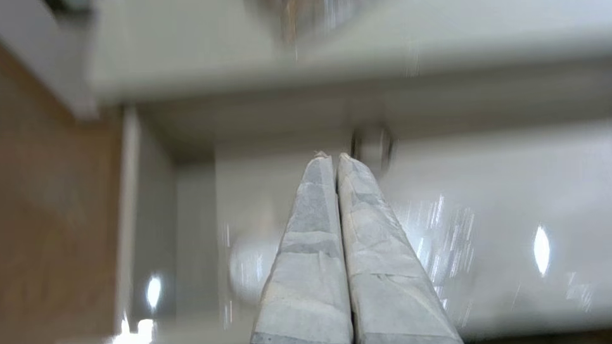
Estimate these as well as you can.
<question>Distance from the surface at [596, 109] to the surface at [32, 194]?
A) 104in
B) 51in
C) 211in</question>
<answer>B</answer>
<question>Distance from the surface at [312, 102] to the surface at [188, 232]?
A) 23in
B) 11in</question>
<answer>B</answer>
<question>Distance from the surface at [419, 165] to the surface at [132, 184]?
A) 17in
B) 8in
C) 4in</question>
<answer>A</answer>
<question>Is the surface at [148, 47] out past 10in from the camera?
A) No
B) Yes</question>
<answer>B</answer>
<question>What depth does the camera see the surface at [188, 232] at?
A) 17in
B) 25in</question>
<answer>B</answer>
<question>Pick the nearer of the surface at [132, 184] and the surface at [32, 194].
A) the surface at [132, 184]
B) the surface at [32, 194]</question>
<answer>A</answer>
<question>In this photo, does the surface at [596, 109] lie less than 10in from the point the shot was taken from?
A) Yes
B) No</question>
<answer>B</answer>
